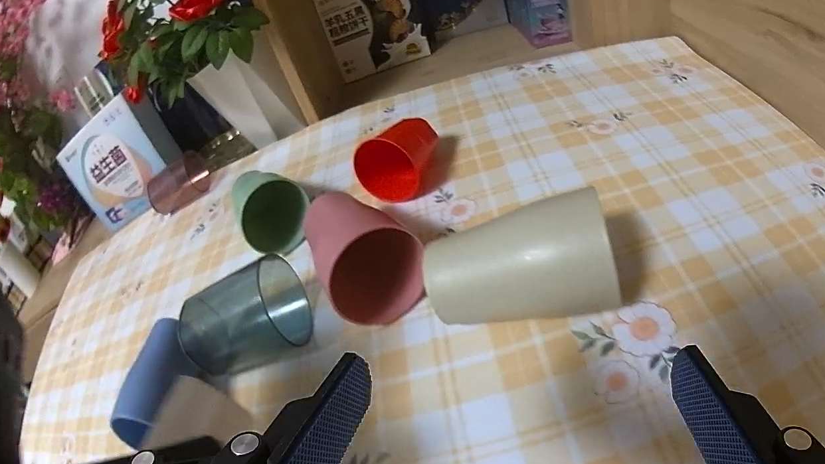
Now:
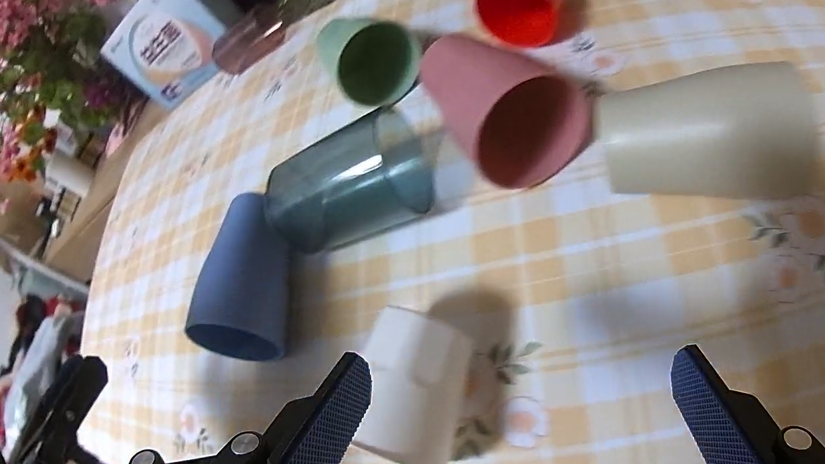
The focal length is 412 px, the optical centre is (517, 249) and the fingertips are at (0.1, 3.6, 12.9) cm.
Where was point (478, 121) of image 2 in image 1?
[330, 268]
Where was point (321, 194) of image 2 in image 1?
[225, 325]
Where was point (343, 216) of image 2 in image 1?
[244, 344]
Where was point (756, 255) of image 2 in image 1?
[586, 364]
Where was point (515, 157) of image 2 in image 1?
[374, 299]
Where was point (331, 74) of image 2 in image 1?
[238, 222]
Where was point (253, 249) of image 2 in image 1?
[168, 367]
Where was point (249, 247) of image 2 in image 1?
[165, 365]
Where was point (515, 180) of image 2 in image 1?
[371, 318]
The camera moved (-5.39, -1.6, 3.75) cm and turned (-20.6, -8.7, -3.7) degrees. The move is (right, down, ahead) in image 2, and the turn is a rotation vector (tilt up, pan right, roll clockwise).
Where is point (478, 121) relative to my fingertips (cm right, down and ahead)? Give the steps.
In image 1: (330, 268)
Lens distortion: too large to triangulate
Depth by eye ≈ 18.4 cm
Right of the camera ≈ -1.8 cm
Down from the camera ≈ -6.0 cm
Offset = (right, down, depth) - fingertips = (-1.8, -6.0, 18.4) - (0.1, 3.6, 12.9) = (-1.9, -9.6, 5.5) cm
Between the fingers? no
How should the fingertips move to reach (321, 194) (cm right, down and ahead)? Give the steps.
In image 1: (225, 325)
Lens distortion: too large to triangulate
Depth by eye ≈ 20.9 cm
Right of the camera ≈ -10.9 cm
Down from the camera ≈ -3.1 cm
Offset = (right, down, depth) - fingertips = (-10.9, -3.1, 20.9) - (0.1, 3.6, 12.9) = (-11.0, -6.7, 8.0) cm
Between the fingers? no
